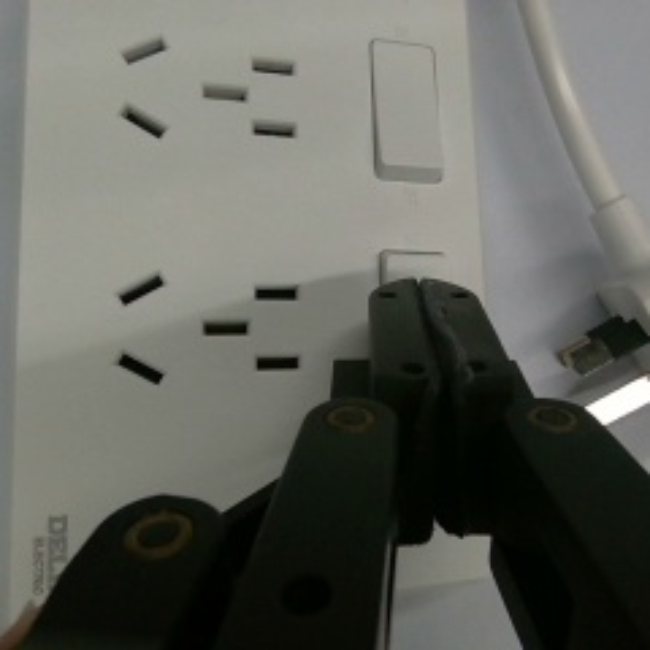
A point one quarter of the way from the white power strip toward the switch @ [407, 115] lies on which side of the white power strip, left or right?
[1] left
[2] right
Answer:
[2] right
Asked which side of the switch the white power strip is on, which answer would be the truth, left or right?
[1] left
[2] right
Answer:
[1] left
